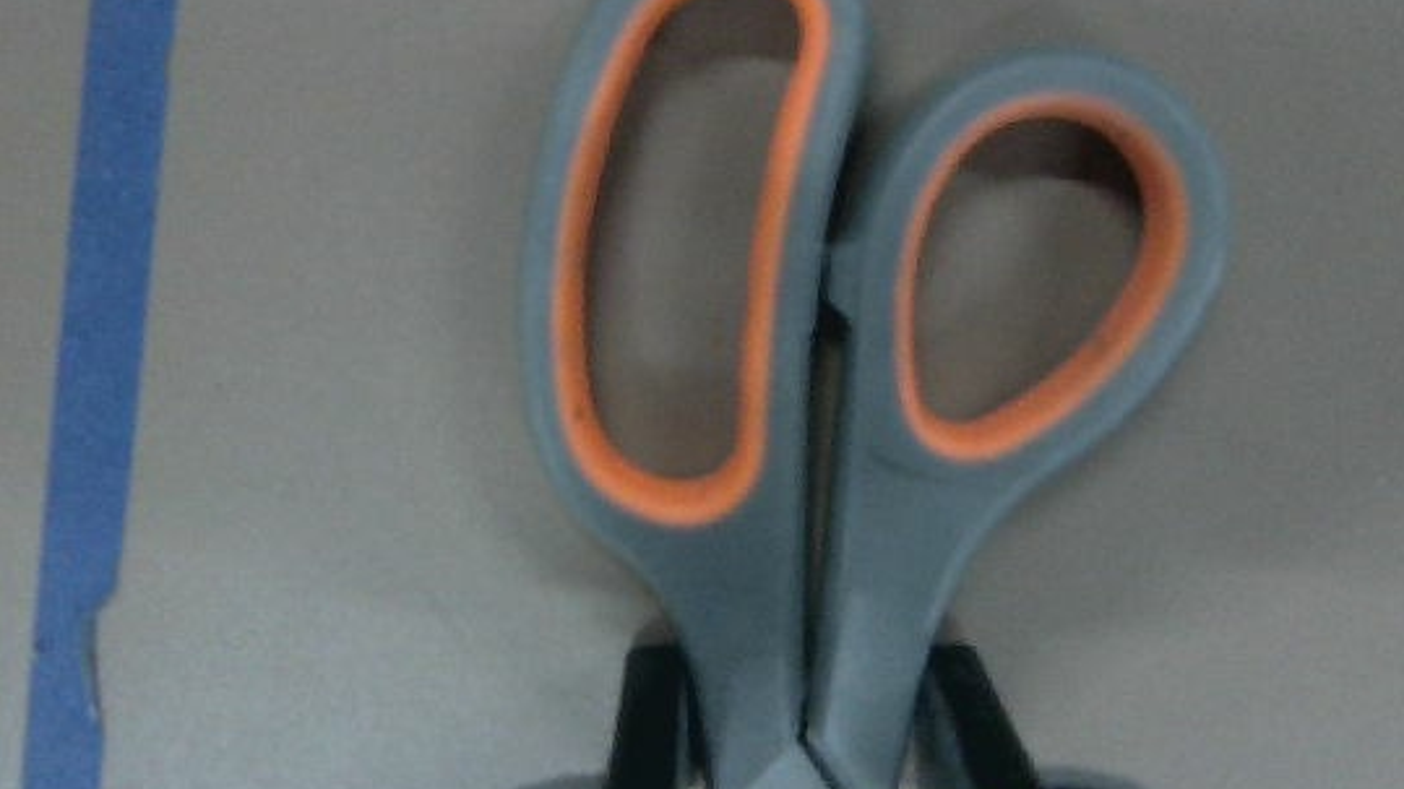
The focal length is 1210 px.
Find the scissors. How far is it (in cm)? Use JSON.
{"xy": [806, 733], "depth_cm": 13.9}
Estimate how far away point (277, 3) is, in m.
0.14
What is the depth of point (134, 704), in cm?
15.1
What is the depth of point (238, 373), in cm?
14.5
